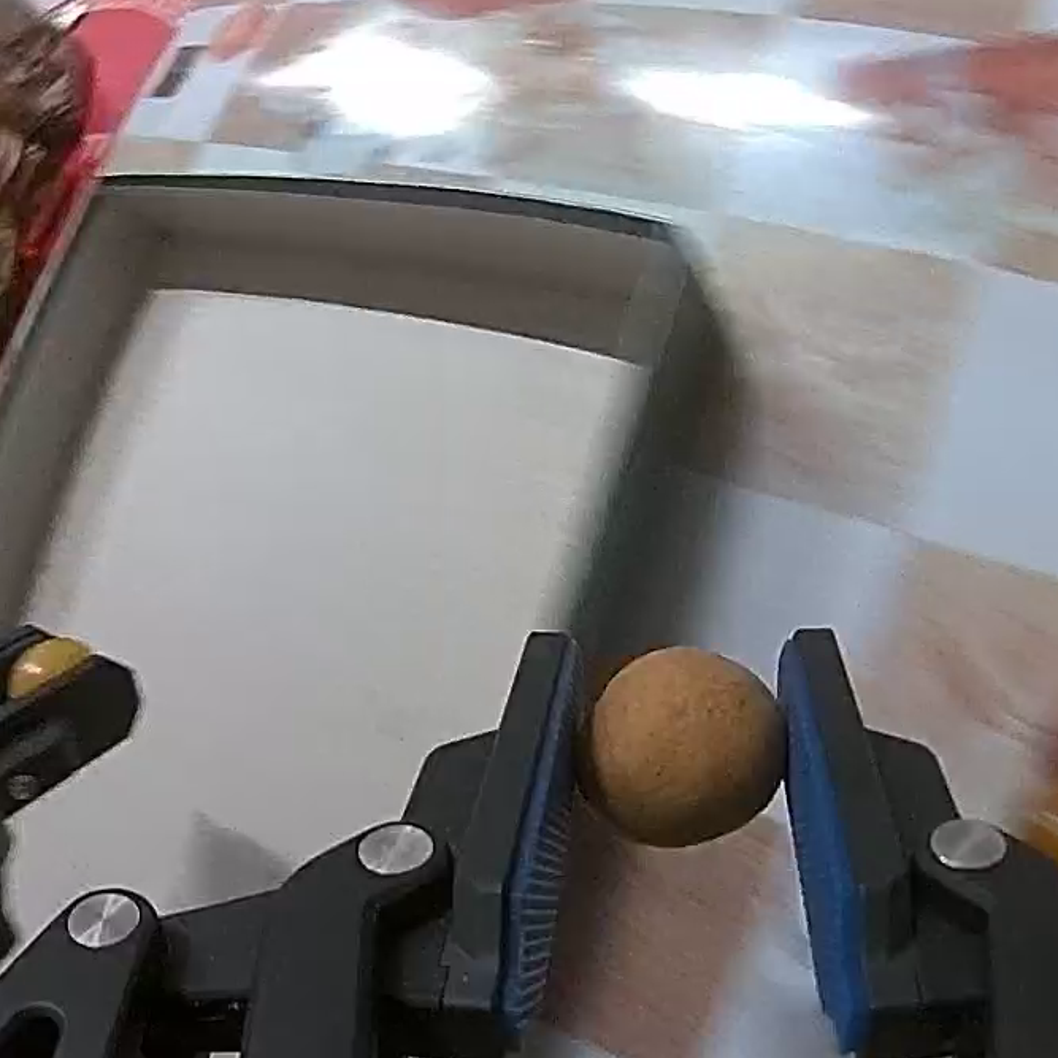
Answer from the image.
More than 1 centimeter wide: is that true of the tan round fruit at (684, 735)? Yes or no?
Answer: Yes
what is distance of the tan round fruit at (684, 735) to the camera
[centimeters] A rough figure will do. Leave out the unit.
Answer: 11
